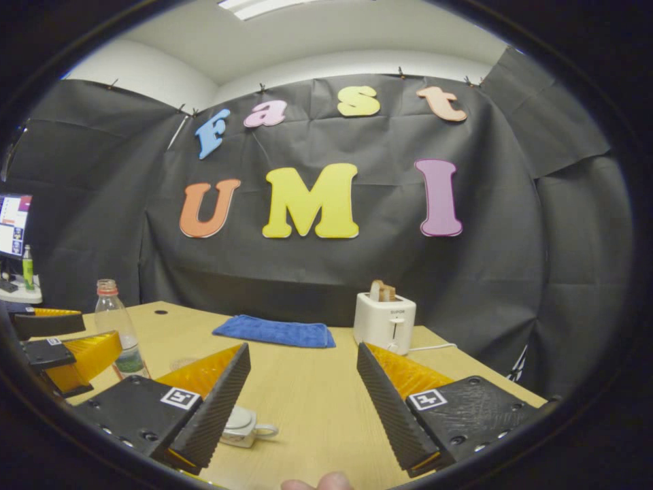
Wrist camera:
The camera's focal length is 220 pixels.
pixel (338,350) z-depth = 53.0 cm
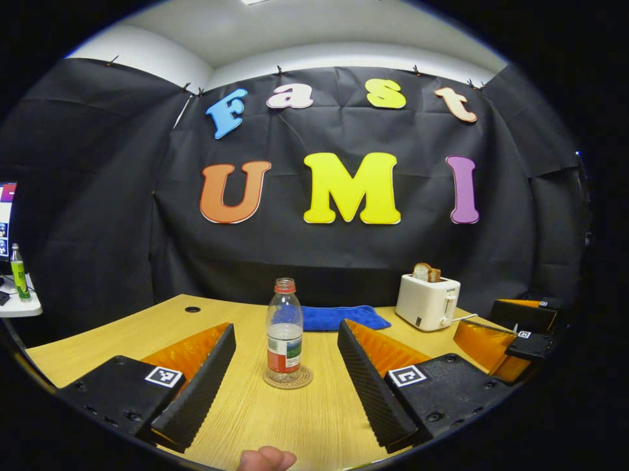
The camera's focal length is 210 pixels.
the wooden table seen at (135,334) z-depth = 30.3 cm
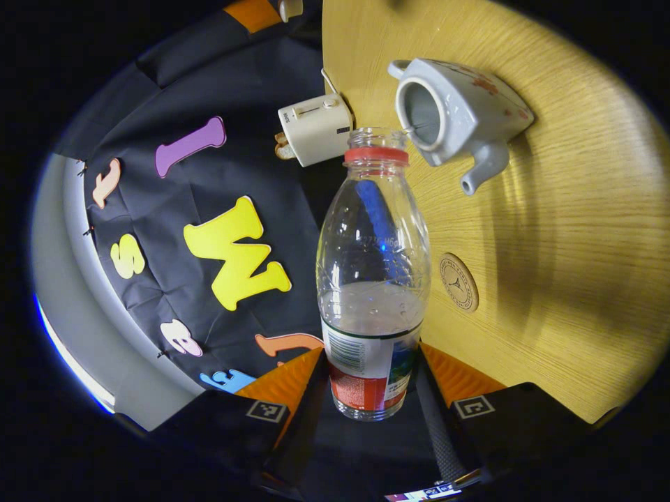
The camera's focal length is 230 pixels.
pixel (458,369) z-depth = 8.8 cm
